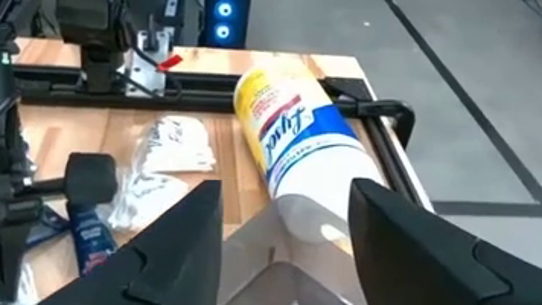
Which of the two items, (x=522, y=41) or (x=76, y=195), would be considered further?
(x=522, y=41)

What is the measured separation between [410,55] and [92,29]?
2645mm

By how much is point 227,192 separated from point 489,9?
379.9cm

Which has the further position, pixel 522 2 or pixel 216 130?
pixel 522 2

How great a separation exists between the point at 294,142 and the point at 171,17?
183.8 cm

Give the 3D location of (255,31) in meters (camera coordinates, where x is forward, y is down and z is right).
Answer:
(2.990, -0.739, -0.100)

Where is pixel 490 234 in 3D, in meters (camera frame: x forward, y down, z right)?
(1.840, 0.291, 0.790)

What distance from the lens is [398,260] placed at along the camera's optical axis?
8.2 cm

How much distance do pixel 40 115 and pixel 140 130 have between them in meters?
0.133

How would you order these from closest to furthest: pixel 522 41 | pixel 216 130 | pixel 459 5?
1. pixel 216 130
2. pixel 522 41
3. pixel 459 5

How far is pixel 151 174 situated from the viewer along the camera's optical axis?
1.758 ft

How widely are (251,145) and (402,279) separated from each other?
1.607 feet

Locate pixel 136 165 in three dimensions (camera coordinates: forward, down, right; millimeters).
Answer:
(556, 14, -152)

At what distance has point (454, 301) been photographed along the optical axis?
0.066 m

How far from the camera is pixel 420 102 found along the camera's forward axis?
2527 mm

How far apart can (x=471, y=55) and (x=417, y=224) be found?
10.760 feet

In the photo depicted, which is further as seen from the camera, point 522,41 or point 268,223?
point 522,41

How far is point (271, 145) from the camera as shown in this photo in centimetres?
52.0

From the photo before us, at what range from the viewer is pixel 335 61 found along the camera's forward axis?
2.712 feet

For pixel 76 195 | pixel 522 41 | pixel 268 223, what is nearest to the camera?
pixel 76 195

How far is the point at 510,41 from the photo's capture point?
333.3 centimetres

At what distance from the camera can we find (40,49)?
745 millimetres

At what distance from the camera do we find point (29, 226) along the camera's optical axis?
387 mm
